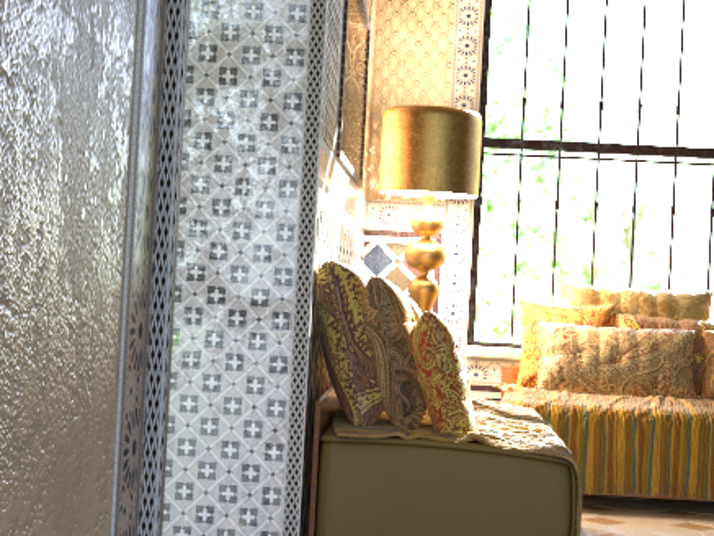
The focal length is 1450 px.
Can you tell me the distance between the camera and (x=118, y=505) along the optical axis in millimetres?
2796

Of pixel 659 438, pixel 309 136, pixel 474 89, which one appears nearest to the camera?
pixel 309 136

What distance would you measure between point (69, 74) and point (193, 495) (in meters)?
4.45

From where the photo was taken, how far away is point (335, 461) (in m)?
6.88

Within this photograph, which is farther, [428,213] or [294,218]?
[428,213]

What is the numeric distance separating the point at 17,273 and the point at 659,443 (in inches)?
334

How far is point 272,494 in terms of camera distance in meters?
6.51

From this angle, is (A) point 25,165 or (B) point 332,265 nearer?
(A) point 25,165

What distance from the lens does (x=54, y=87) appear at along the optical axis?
2.22m

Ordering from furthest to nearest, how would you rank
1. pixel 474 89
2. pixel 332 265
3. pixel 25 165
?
pixel 474 89 → pixel 332 265 → pixel 25 165

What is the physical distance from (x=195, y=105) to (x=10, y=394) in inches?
181

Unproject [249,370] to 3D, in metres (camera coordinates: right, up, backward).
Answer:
(-0.49, -0.46, -6.53)

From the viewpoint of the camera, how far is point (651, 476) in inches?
394

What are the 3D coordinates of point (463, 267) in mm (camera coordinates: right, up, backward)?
(844, 5, -11469)

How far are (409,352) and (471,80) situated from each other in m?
4.81

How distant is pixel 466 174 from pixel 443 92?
1267mm

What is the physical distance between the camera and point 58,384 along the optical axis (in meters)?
2.32

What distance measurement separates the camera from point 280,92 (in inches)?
258

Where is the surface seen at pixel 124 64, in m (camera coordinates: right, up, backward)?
(-0.43, 0.38, -2.69)

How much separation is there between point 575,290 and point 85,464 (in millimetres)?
8962

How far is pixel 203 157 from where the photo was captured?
6.55 m

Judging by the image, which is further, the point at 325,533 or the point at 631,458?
the point at 631,458

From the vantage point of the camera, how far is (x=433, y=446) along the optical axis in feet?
22.5
